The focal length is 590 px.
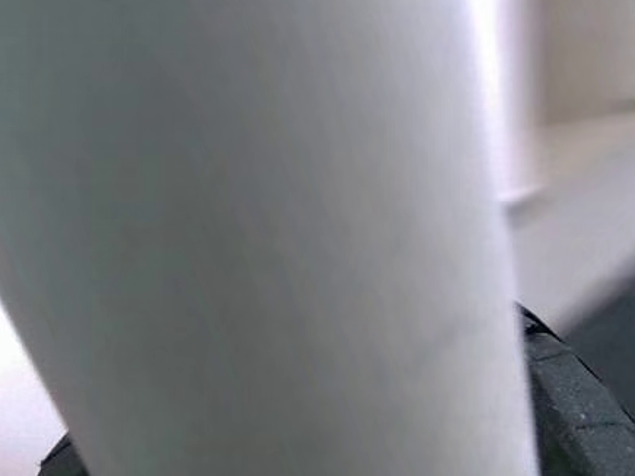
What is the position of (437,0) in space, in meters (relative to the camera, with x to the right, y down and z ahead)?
(0.009, -0.018, 0.047)

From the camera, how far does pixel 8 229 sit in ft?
0.16

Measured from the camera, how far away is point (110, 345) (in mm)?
50

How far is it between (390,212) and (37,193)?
2.8 centimetres

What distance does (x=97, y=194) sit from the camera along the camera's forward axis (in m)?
0.04

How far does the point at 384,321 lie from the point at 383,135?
0.050ft

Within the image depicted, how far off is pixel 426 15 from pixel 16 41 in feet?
0.10

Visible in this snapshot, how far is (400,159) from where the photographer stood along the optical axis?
0.156ft

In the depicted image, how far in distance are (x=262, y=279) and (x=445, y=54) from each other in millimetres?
23

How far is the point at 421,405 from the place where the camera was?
0.05 m

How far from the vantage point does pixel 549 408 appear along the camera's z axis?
6.5 centimetres

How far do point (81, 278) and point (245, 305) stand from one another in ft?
0.05

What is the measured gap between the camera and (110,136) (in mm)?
43

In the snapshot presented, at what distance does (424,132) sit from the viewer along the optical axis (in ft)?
0.16

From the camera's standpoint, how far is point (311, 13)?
0.139 feet

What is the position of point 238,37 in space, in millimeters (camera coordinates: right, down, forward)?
(-6, -14, 41)

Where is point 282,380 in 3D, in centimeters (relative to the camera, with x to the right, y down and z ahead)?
(-0.3, 1.2, 4.9)
